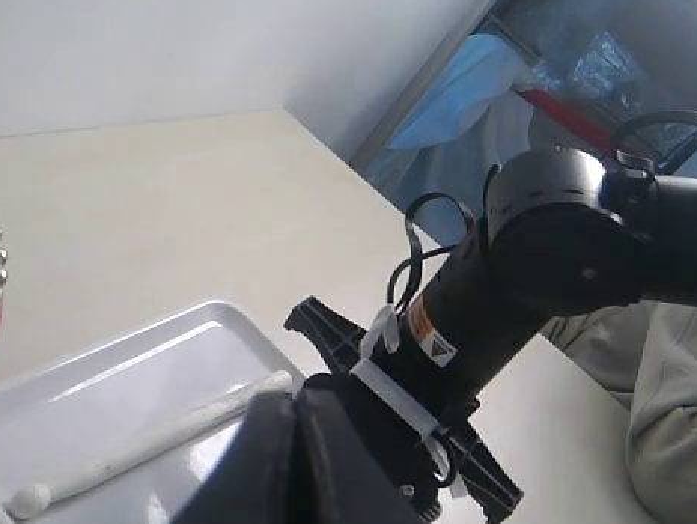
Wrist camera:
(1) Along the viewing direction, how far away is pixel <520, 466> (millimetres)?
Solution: Approx. 659mm
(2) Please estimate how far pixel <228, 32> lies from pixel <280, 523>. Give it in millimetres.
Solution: Approx. 690mm
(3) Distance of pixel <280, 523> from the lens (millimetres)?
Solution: Approx. 80mm
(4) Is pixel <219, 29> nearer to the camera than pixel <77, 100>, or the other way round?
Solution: Pixel <77, 100>
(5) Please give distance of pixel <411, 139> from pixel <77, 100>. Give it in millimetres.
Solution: Approx. 1023mm
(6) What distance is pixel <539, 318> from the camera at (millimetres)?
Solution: Approx. 340mm
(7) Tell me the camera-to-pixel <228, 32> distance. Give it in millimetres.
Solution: Approx. 713mm
